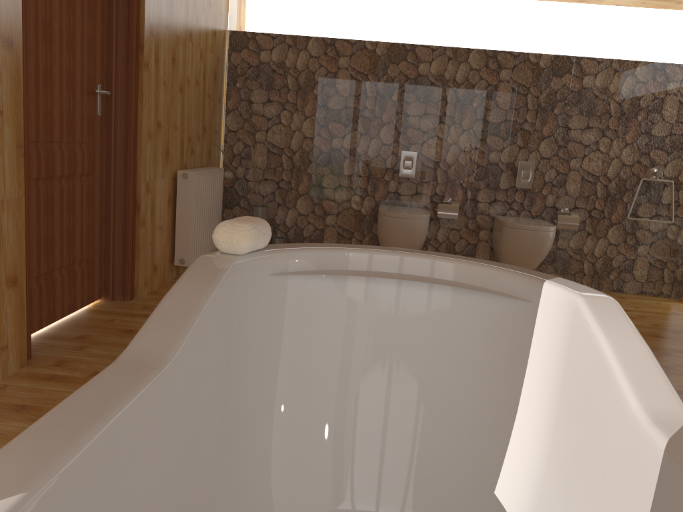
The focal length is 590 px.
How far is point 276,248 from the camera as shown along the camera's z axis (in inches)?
55.1

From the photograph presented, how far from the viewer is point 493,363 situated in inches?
54.7

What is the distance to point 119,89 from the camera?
3030mm

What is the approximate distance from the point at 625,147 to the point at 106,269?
12.0ft

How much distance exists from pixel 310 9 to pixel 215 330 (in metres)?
3.79

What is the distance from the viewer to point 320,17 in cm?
437

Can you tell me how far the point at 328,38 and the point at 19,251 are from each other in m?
2.95

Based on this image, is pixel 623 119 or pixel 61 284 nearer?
pixel 61 284

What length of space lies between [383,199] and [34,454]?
4.05m

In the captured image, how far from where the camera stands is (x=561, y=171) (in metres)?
4.42

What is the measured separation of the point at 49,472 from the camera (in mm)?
604

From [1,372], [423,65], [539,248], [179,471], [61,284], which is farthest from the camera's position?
[423,65]

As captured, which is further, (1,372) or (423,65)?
(423,65)

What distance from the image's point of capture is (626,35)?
4.22 metres

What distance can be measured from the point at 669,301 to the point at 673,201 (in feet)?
2.47

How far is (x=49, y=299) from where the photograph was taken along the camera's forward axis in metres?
2.68

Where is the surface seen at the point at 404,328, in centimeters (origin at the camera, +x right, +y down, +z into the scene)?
(16, 18, 149)

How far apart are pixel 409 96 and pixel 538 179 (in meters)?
1.15

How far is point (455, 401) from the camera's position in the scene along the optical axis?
56.7 inches

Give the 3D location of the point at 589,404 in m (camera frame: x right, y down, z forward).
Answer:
(0.44, 0.26, 1.04)

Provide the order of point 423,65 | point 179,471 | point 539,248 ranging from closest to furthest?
point 179,471 → point 539,248 → point 423,65

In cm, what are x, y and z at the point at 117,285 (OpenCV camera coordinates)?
(-122, 16, 322)
